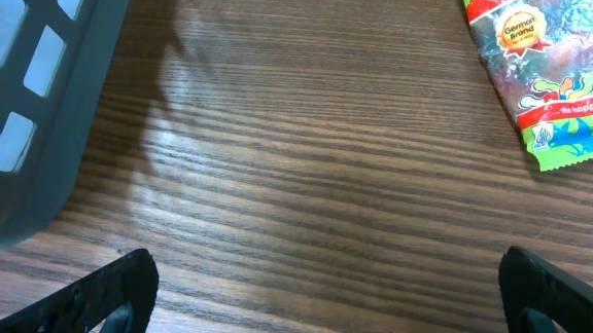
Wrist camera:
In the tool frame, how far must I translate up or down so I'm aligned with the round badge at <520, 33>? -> Up 50 millimeters
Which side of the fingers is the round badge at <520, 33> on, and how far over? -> Right 102 millimeters
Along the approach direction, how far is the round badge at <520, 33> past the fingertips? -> About 116 millimeters
